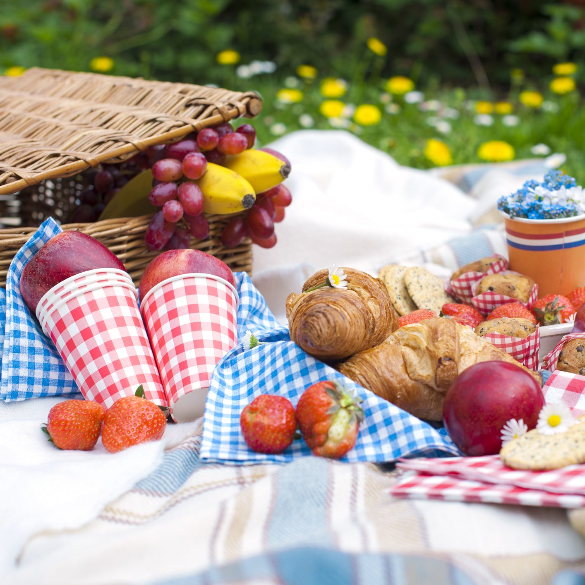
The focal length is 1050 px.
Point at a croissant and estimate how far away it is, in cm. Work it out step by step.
Location: (422, 365)
Endpoints: (345, 375), (538, 374)
Size in pixels = sqrt((538 - 345)^2 + (375 - 374)^2) = 193 px
Physical size ≈ 12.2 cm
Depth = focal length * physical size / size in pixels = 1050 * 12.2 / 193 = 66.4 cm
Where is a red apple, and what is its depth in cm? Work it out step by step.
Location: (63, 264)
Endpoints: (20, 285), (102, 244)
Size in pixels = sqrt((102 - 20)^2 + (285 - 244)^2) = 92 px
Physical size ≈ 6.2 cm
Depth = focal length * physical size / size in pixels = 1050 * 6.2 / 92 = 70.8 cm
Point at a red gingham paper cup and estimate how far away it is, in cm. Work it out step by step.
Location: (190, 337)
Endpoints: (182, 421), (196, 274)
Size in pixels = sqrt((196 - 182)^2 + (421 - 274)^2) = 148 px
Physical size ≈ 10.0 cm
Depth = focal length * physical size / size in pixels = 1050 * 10.0 / 148 = 70.9 cm
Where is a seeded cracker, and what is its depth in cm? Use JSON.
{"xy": [560, 447], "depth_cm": 59.0}
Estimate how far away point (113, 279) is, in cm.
70.2
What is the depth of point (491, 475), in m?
0.579
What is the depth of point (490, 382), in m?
0.617
